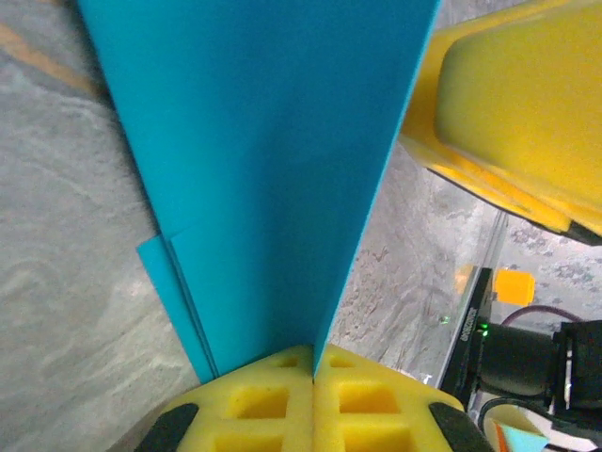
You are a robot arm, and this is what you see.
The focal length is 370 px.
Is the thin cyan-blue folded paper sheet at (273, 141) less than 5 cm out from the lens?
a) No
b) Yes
a

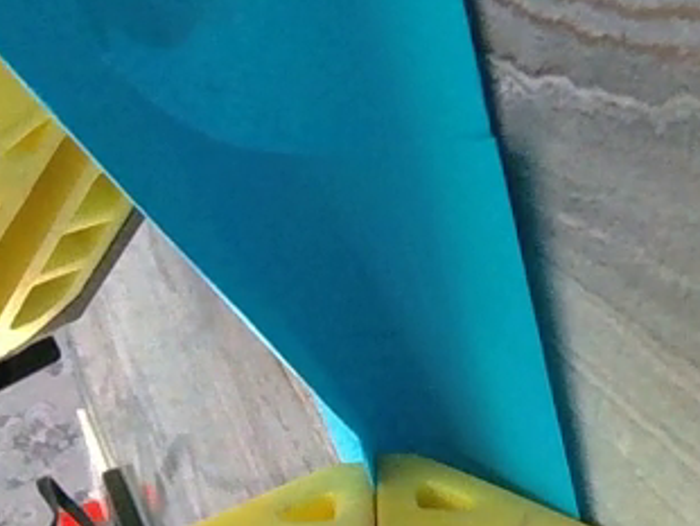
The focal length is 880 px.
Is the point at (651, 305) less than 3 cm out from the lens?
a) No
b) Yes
a

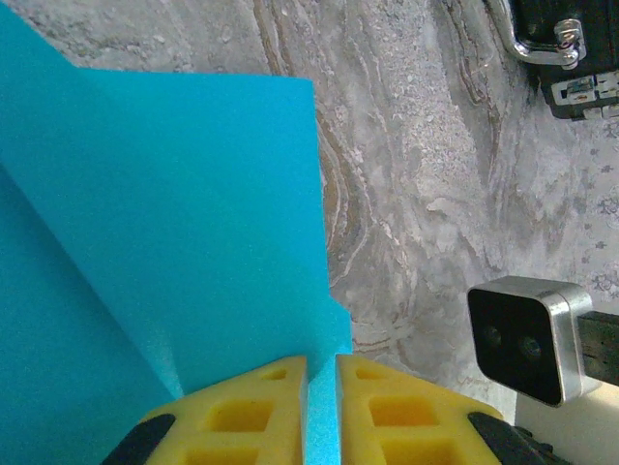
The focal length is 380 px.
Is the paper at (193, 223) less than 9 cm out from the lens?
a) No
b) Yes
b

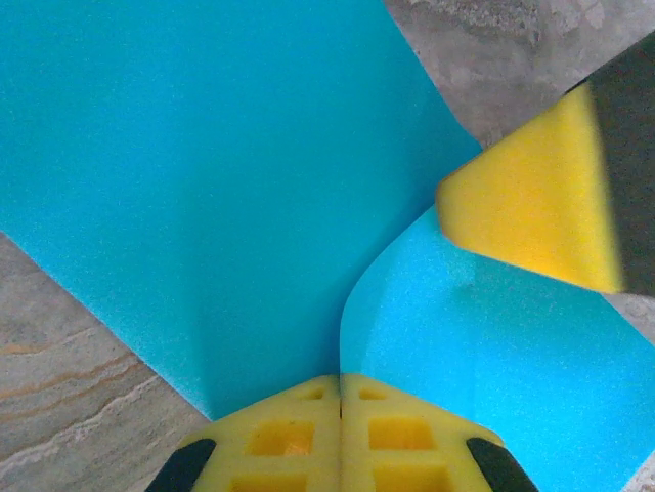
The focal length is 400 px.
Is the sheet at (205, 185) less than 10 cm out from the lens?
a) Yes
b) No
a

